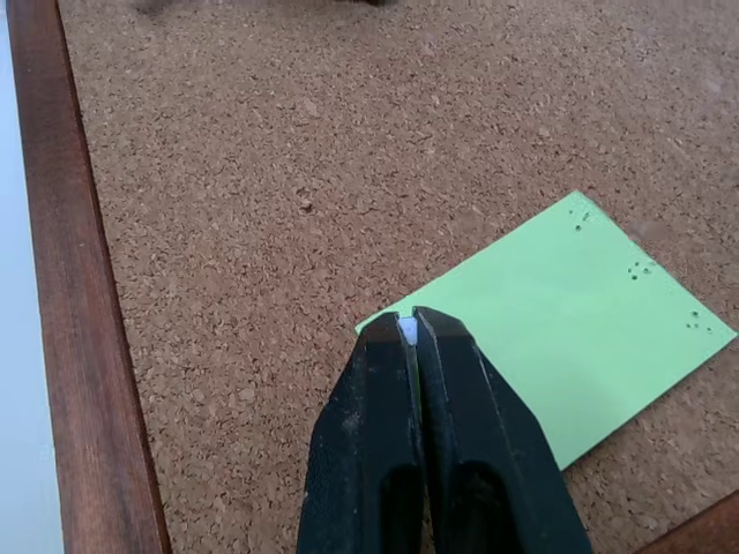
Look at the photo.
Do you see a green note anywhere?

yes

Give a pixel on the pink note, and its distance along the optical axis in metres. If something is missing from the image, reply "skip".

skip

